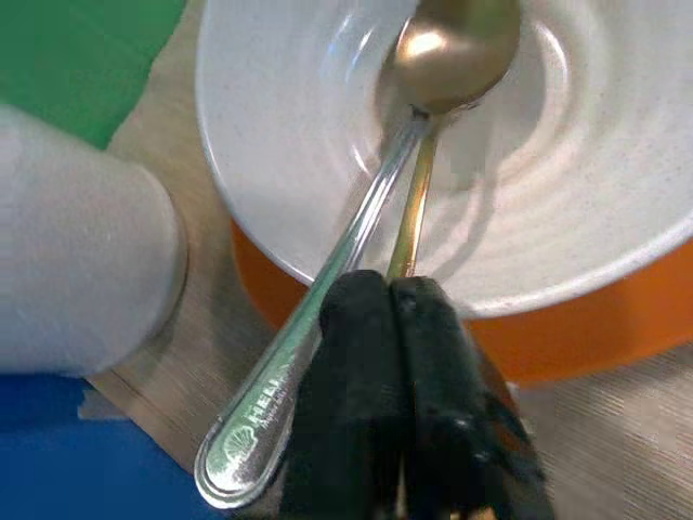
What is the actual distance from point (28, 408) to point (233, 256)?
10.5 cm

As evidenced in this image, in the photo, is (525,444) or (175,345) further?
(175,345)

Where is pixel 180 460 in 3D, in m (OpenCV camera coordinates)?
(-0.080, 0.095, 0.210)

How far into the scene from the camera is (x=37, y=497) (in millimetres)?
144

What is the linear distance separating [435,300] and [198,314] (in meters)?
0.168

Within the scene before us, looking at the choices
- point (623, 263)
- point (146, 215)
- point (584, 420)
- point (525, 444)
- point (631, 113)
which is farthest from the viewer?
point (146, 215)

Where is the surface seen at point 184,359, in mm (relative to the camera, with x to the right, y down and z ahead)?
(-81, 49, 219)

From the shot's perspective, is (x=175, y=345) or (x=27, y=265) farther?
(x=175, y=345)

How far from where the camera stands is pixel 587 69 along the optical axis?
0.137 metres

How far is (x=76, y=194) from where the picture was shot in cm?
16.7

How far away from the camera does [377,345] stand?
69 millimetres

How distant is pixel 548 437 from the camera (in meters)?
0.151

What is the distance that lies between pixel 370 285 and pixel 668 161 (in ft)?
0.261

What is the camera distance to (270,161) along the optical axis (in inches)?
6.05

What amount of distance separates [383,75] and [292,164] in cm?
5.0

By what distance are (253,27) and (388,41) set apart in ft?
0.163

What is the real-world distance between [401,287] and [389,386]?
2.8 centimetres

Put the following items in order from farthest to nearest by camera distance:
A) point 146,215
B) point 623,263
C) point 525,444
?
point 146,215
point 623,263
point 525,444

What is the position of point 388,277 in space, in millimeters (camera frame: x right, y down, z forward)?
(11, 4, 120)

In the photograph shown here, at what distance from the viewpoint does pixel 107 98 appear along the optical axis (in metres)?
0.243

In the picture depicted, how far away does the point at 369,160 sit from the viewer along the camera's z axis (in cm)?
16.8

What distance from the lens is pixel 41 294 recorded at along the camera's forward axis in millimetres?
155

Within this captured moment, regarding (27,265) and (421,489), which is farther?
(27,265)
